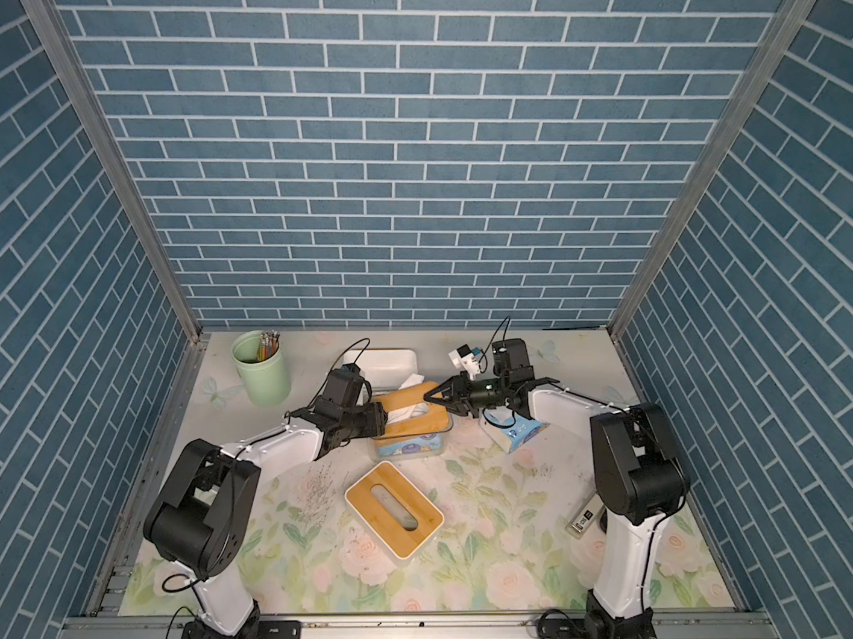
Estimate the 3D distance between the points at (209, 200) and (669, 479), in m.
0.993
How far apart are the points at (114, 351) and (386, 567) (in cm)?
69.8
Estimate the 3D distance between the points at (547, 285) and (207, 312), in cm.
91.8
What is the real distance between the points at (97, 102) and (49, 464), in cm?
65.5
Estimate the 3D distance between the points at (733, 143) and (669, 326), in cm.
38.5
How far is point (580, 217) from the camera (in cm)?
100.8
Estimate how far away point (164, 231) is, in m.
1.030
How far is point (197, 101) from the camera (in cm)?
82.2
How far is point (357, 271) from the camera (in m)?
1.115
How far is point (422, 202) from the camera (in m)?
0.975
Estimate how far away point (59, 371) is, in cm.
75.9
